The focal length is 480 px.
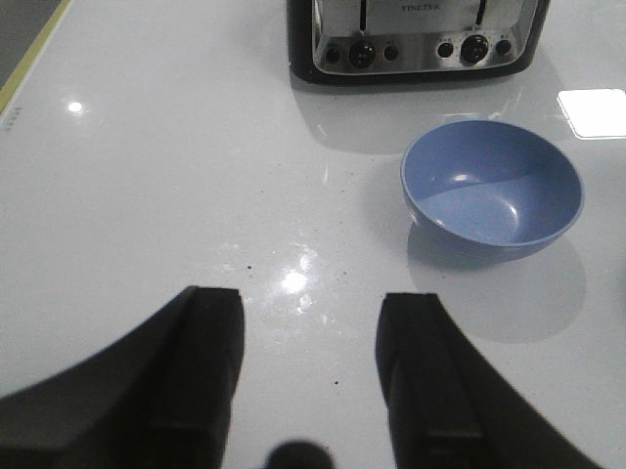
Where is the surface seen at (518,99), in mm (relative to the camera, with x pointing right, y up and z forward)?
(221, 123, 521)

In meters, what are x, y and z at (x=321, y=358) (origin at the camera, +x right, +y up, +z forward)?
(0.005, -0.104, 0.343)

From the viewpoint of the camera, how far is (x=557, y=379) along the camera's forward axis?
32.7 cm

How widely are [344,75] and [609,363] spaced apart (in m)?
0.35

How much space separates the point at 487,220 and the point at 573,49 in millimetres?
306

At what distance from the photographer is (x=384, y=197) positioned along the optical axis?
1.438 feet

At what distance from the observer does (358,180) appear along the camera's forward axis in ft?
1.49

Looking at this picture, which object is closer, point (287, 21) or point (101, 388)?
point (101, 388)

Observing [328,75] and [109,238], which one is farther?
[328,75]

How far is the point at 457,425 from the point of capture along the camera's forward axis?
73 millimetres

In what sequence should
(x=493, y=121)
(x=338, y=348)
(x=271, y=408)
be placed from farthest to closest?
(x=493, y=121)
(x=338, y=348)
(x=271, y=408)

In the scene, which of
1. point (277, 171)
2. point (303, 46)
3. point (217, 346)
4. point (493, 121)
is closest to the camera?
point (217, 346)

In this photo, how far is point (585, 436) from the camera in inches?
11.97

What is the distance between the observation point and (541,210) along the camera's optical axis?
393 millimetres

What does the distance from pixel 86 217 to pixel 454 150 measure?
33.5 cm

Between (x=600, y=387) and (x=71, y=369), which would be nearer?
(x=71, y=369)

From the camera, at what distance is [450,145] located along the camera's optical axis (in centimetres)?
42.4

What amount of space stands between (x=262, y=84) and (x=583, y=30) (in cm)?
40.5

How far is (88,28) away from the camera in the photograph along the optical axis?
64.8 cm

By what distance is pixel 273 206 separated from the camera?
43.5cm

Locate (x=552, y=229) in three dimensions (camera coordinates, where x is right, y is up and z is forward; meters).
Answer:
(0.178, -0.012, 0.362)

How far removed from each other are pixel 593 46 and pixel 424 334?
0.62 meters

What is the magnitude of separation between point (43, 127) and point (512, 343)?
500 millimetres
